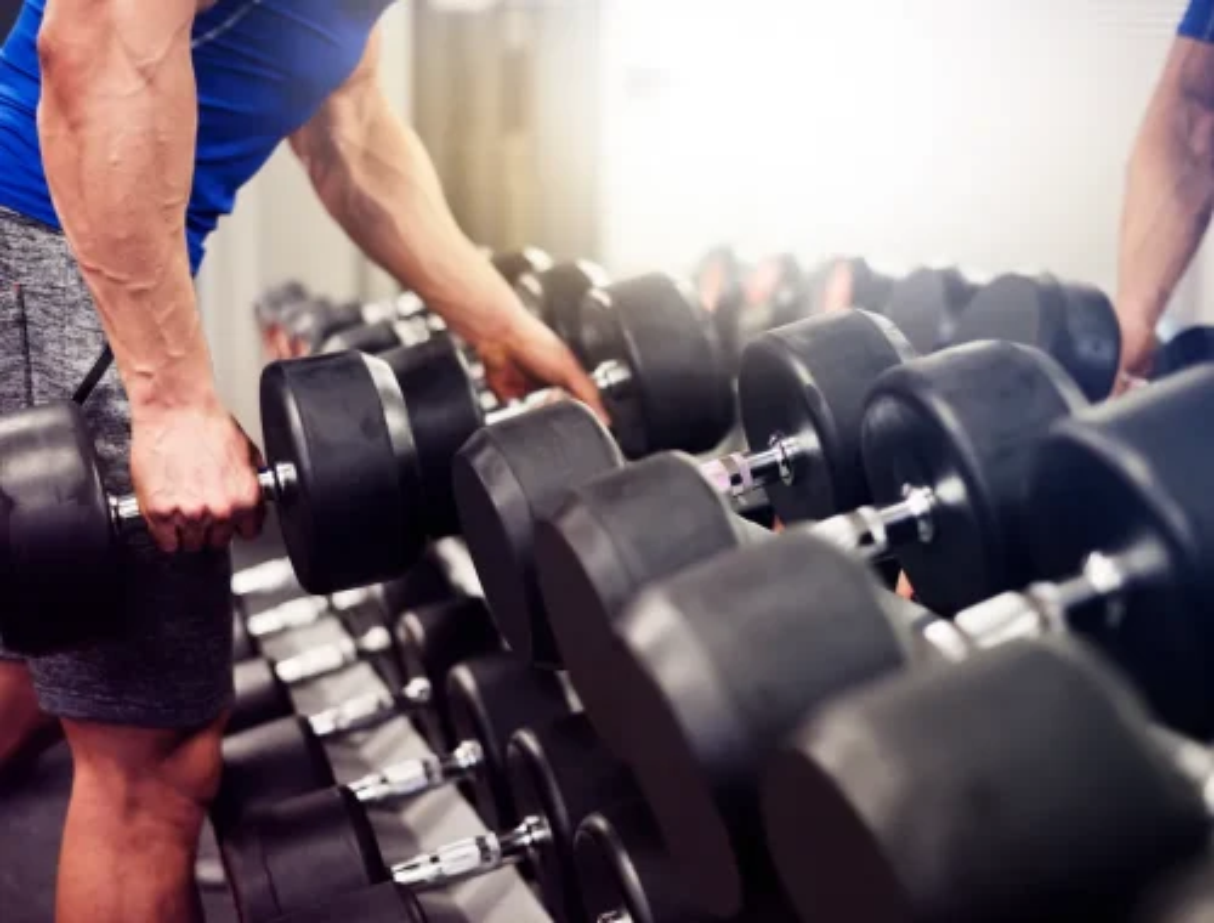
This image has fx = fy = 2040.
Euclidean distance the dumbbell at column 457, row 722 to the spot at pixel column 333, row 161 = 0.48 m.
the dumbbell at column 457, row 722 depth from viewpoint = 1.64 m.
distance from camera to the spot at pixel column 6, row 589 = 1.26 m.
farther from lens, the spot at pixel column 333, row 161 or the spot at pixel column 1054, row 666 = The spot at pixel column 333, row 161.
